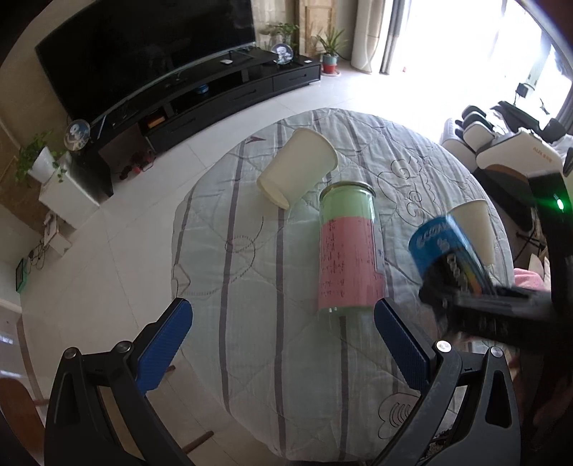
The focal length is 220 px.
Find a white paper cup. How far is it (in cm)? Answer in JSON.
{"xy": [307, 156], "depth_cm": 24.6}
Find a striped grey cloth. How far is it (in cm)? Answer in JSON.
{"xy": [317, 387], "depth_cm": 19.0}
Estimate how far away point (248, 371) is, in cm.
20.0
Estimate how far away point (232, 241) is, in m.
0.26
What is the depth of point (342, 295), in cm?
17.8
